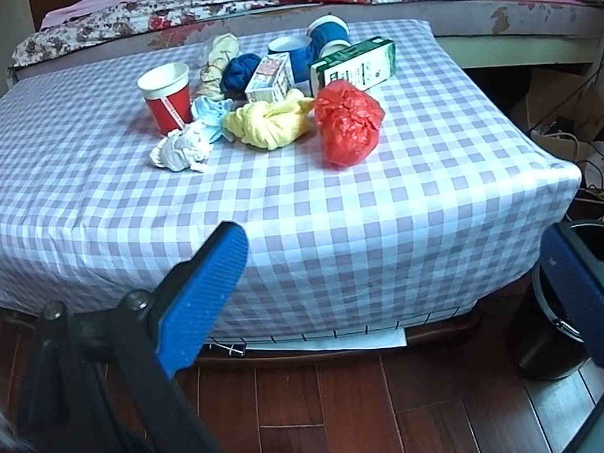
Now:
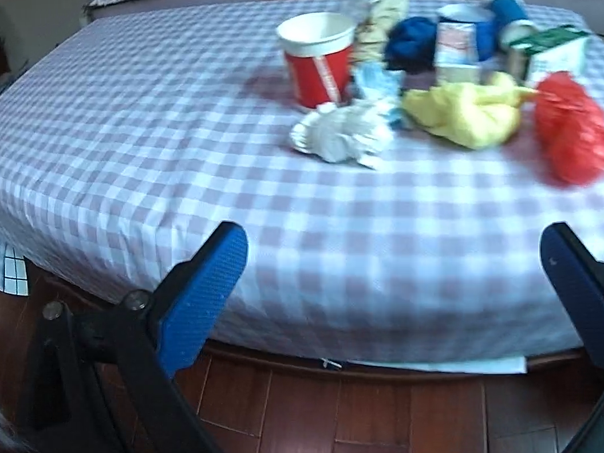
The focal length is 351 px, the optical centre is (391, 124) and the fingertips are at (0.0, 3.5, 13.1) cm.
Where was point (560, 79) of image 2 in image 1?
[334, 86]
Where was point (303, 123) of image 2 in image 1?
[158, 146]
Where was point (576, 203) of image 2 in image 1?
[342, 180]
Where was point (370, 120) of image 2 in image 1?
[189, 137]
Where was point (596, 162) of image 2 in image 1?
[355, 147]
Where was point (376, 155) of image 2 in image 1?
[203, 162]
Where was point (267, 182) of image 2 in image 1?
[137, 190]
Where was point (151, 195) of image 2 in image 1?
[68, 209]
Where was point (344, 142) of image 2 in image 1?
[179, 155]
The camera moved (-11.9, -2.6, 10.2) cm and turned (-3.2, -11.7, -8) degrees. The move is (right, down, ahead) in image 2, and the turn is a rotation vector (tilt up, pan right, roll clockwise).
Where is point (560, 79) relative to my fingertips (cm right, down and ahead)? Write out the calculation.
In image 1: (334, 86)
Lens distortion: too large to triangulate
Depth by eye: about 27.2 cm
Right of the camera: about 14.4 cm
Down from the camera: about -3.8 cm
Offset = (right, down, depth) - fingertips = (14.4, -3.8, 27.2) - (0.0, 3.5, 13.1) = (14.4, -7.3, 14.1) cm
Would the fingertips close on that exact spot? no
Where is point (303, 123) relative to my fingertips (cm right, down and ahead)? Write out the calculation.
In image 1: (158, 146)
Lens distortion: too large to triangulate
Depth by eye: about 28.0 cm
Right of the camera = (x - centre x) * depth / focal length = (303 - 391) * 28.0 / 351 = -7.0 cm
Down from the camera = (y - centre y) * depth / focal length = (123 - 124) * 28.0 / 351 = -0.1 cm
Offset = (right, down, depth) - fingertips = (-7.0, -0.1, 28.0) - (0.0, 3.5, 13.1) = (-7.0, -3.6, 14.9) cm
Would the fingertips close on that exact spot? no
